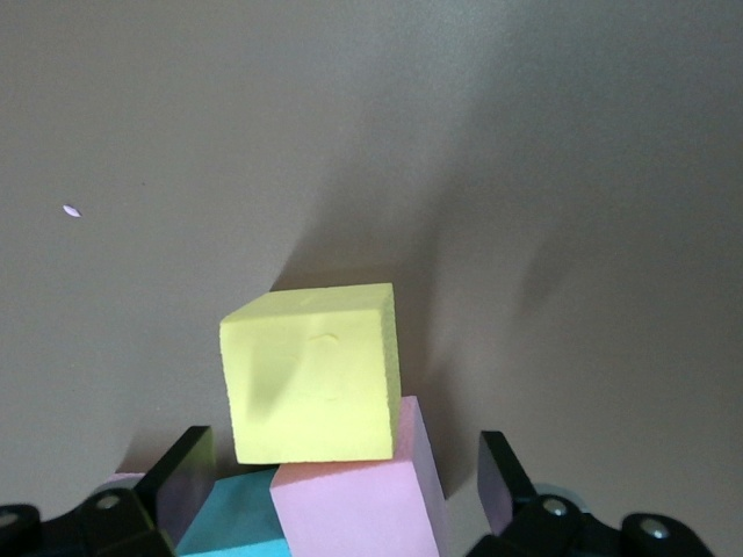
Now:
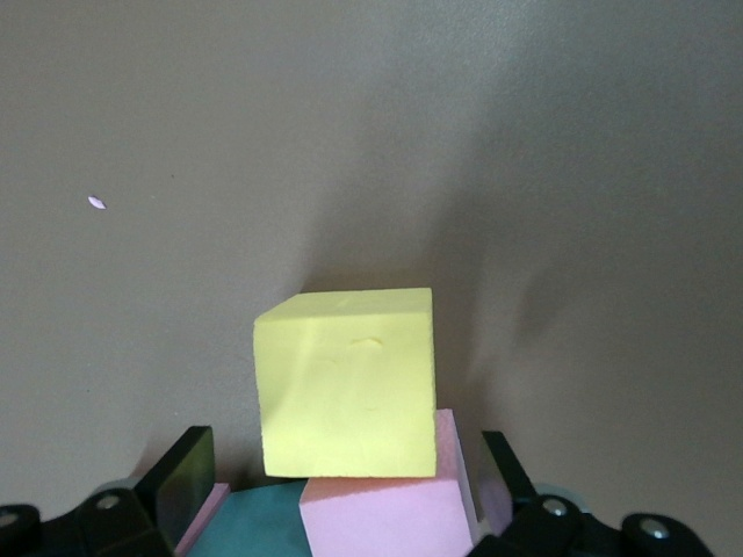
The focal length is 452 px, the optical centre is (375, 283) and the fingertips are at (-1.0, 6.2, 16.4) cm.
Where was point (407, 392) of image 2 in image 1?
[363, 382]
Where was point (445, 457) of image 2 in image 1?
[403, 441]
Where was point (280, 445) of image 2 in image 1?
[249, 434]
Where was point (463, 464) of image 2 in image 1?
[427, 447]
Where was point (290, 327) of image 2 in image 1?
[254, 327]
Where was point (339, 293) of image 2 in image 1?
[306, 290]
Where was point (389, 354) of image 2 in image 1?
[345, 348]
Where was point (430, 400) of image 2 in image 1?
[384, 389]
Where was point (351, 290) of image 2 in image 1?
[317, 287]
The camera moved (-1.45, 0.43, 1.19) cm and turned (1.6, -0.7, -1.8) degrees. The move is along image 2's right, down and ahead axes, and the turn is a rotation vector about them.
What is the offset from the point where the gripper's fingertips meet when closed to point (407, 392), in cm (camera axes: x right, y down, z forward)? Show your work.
Same point in image 1: (363, 382)
Lens distortion: small
With the camera's turn undone = (363, 382) rotated by (-1.6, 0.7, 1.8) degrees = (365, 395)
Disparity in x = 365 - 407 = -42 px
Pixels from centre = 365 - 375 = -10 px
Depth = (focal length · move right - pixels from centre · move ahead) / disparity = (452 · (-1.45) - (-10) · 1.19) / (-42) = (-655.4 - (-11.9)) / (-42) = -643.5 / (-42) = 15.3 cm
Right of the camera = (x - centre x) · depth / focal length = (407 - 375) · 15.3 / 452 = 1.1 cm
Down from the camera = (y - centre y) · depth / focal length = (392 - 283) · 15.3 / 452 = 3.7 cm
Offset = (right, down, depth) - fingertips = (1.1, 3.7, 15.3) - (-1.0, 6.2, 16.4) = (2.1, -2.5, -1.1) cm
Would closing now pinch that exact spot? no
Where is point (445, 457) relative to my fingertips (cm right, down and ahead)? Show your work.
Same point in image 1: (403, 441)
Lens distortion: small
With the camera's turn undone = (403, 441) rotated by (-1.6, 0.7, 1.8) degrees = (404, 456)
Disparity in x = 404 - 445 = -41 px
Pixels from centre = 404 - 375 = 29 px
Depth = (focal length · move right - pixels from centre · move ahead) / disparity = (452 · (-1.45) - 29 · 1.19) / (-41) = (-655.4 - 34.51) / (-41) = -689.91 / (-41) = 16.8 cm
Right of the camera = (x - centre x) · depth / focal length = (445 - 375) · 16.8 / 452 = 2.6 cm
Down from the camera = (y - centre y) · depth / focal length = (457 - 283) · 16.8 / 452 = 6.5 cm
Offset = (right, down, depth) - fingertips = (2.6, 6.5, 16.8) - (-1.0, 6.2, 16.4) = (3.6, 0.3, 0.4) cm
Would closing now pinch that exact spot? maybe
